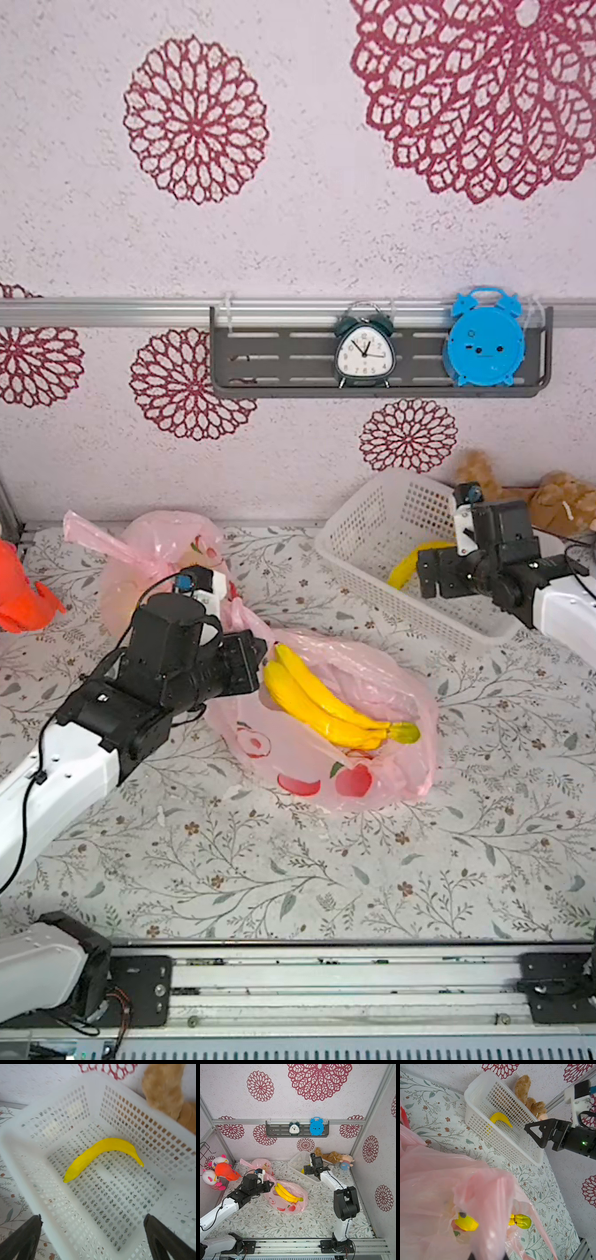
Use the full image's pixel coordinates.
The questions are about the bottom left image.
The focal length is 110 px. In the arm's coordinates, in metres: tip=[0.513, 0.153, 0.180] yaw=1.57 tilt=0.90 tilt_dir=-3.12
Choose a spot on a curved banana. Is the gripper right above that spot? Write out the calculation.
Curved banana: pixel (96, 1149)
Spot straight below the gripper: (96, 1218)
Gap right in the image ≈ 0.003 m
Gap up in the image ≈ 0.147 m
Image right, in the arm's axes = (cos(yaw), sin(yaw)) = (cos(1.57), sin(1.57)) = (0.001, 1.000)
Image up, in the arm's axes = (-sin(yaw), cos(yaw)) = (-1.000, 0.001)
Move = gap right * image right + gap up * image up = 0.003 * (0.001, 1.000) + 0.147 * (-1.000, 0.001) = (-0.147, 0.003) m
Goal = tip + move = (0.513, 0.153) + (-0.147, 0.003) = (0.366, 0.156) m
Length of the move = sqrt((-0.147)^2 + 0.003^2) = 0.147 m
Lined up (within 0.02 m)? 0.147 >= 0.02, so no
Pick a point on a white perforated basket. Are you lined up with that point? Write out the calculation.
White perforated basket: pixel (56, 1111)
Spot straight below the gripper: (96, 1218)
Gap right in the image ≈ -0.090 m
Gap up in the image ≈ 0.207 m
Image right, in the arm's axes = (cos(yaw), sin(yaw)) = (cos(1.57), sin(1.57)) = (0.001, 1.000)
Image up, in the arm's axes = (-sin(yaw), cos(yaw)) = (-1.000, 0.001)
Move = gap right * image right + gap up * image up = -0.090 * (0.001, 1.000) + 0.207 * (-1.000, 0.001) = (-0.207, -0.090) m
Goal = tip + move = (0.513, 0.153) + (-0.207, -0.090) = (0.306, 0.063) m
Length of the move = sqrt((-0.207)^2 + (-0.090)^2) = 0.226 m
Lined up (within 0.02 m)? 0.226 >= 0.02, so no
